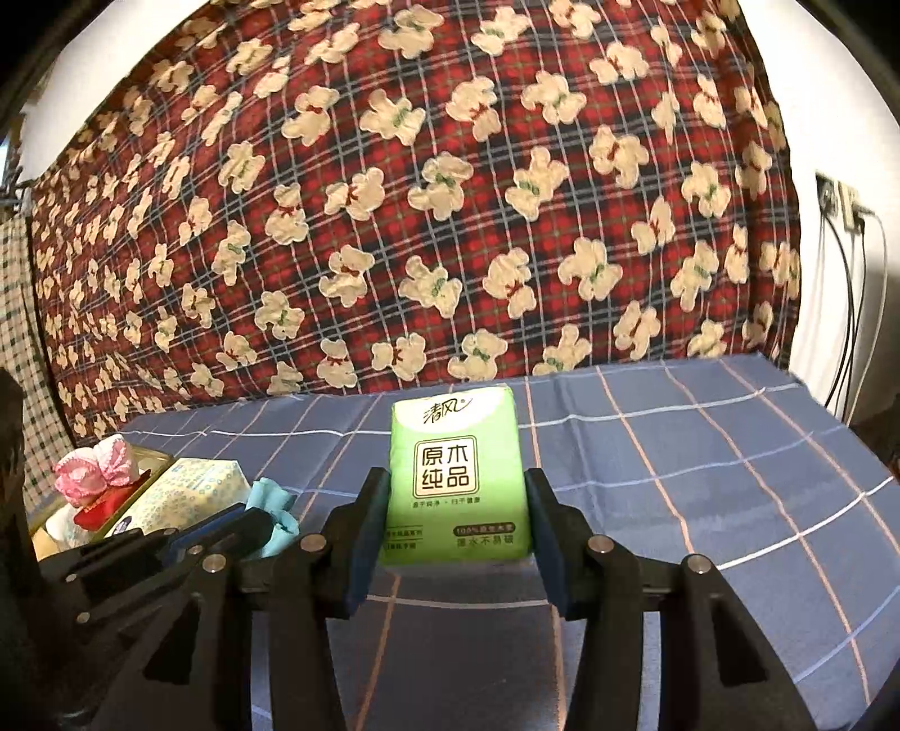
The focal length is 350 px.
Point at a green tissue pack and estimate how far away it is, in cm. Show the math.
Pixel: (457, 481)
Endpoints: (391, 477), (522, 472)
Span in the image = √((522 - 391)² + (477 - 472)²) = 131 px
Actual span ≈ 4.4 cm
Depth = focal length · actual span / span in the image = 350 · 4.4 / 131 = 11.8 cm
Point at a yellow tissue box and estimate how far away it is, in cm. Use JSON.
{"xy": [192, 491], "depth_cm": 18.9}
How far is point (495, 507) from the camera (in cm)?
10.1
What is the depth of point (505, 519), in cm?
9.8
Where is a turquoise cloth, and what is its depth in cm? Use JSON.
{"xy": [267, 496], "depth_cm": 14.8}
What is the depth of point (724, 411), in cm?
26.6
